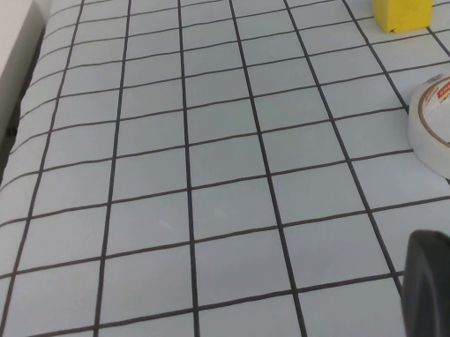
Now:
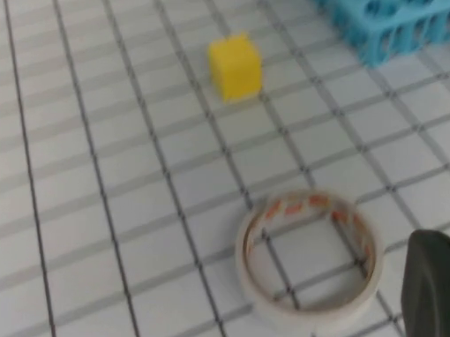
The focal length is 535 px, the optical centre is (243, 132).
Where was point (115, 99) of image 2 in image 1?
[269, 31]
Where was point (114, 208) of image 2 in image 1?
[260, 113]
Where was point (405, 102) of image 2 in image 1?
out of view
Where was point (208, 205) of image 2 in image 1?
[361, 119]
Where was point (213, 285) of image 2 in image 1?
[363, 185]
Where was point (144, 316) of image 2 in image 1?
[283, 203]
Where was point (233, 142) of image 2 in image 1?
[393, 69]
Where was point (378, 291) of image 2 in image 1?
out of view
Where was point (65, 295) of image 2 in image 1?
[204, 176]
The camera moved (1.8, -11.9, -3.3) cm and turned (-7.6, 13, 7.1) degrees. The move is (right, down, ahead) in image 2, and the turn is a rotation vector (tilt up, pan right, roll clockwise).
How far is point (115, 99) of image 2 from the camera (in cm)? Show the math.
Same point in image 1: (269, 31)
Lens distortion: small
Corrected for the turn = (269, 31) rotated by (7.6, -13, -7.1) degrees = (127, -42)
Parallax in y = -42 − 99 = -141 px
Pixels from centre = -42 − 132 = -174 px
Depth = (focal length × move down − pixels from centre × move ahead) ÷ parallax = (535 × (-11.9) − (-174) × (-3.3)) ÷ (-141) = (-6366.5 − 574.2) ÷ (-141) = -6940.7 ÷ (-141) = 49.2 cm
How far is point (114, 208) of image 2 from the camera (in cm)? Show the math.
Same point in image 1: (260, 113)
Lens distortion: small
Corrected for the turn = (260, 113) rotated by (7.6, -13, -7.1) degrees = (130, 46)
Parallax in y = 46 − 208 = -162 px
Pixels from centre = 46 − 132 = -86 px
Depth = (focal length × move down − pixels from centre × move ahead) ÷ parallax = (535 × (-11.9) − (-86) × (-3.3)) ÷ (-162) = (-6366.5 − 283.8) ÷ (-162) = -6650.3 ÷ (-162) = 41.1 cm
